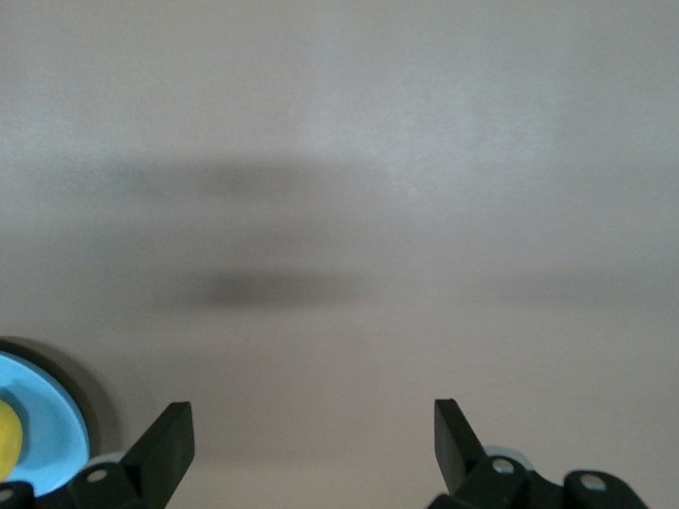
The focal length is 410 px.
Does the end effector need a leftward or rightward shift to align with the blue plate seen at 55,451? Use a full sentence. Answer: From the hand's current position, the blue plate seen at 55,451 is to the left.
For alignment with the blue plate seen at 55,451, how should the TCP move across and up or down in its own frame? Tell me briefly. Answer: Move 10.4in to the left and 6.1in down.
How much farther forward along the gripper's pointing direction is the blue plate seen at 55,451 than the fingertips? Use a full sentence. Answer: The forward offset of the blue plate seen at 55,451 from the gripper's fingertips along the gripper's axis is 8.5in.
